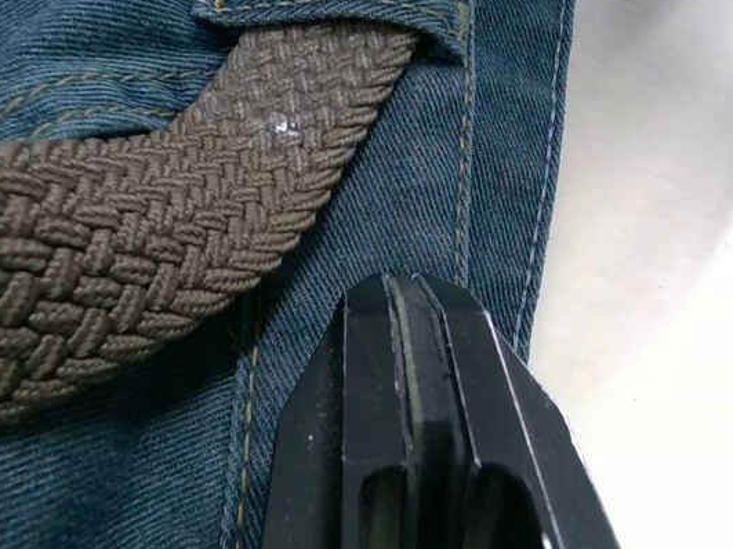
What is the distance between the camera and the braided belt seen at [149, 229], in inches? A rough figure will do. The camera is 3 in from the braided belt seen at [149, 229].
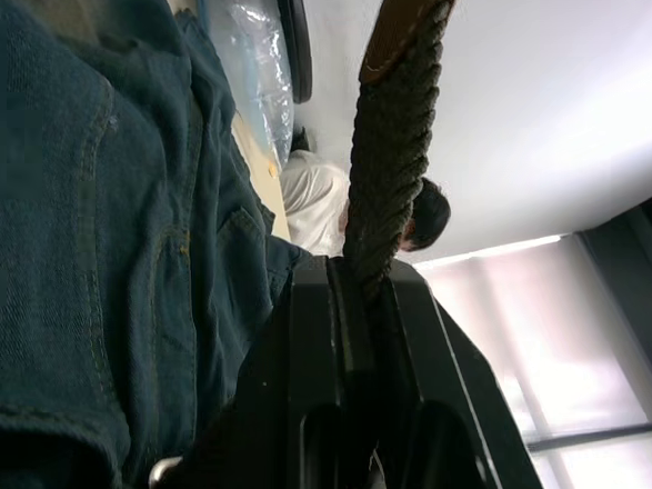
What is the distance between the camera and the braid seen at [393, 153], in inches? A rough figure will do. The camera is 3 in from the braid seen at [393, 153].
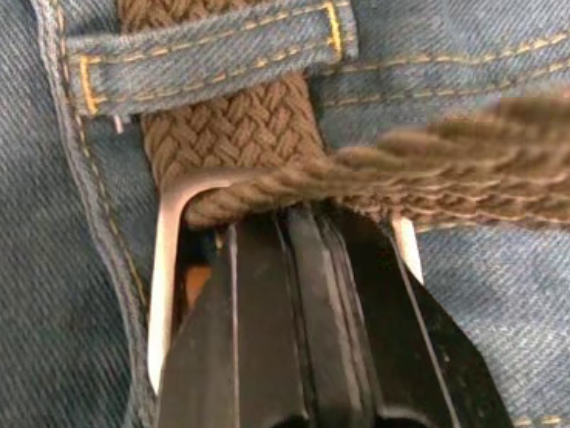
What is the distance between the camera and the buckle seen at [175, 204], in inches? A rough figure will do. The camera is 4 in from the buckle seen at [175, 204].
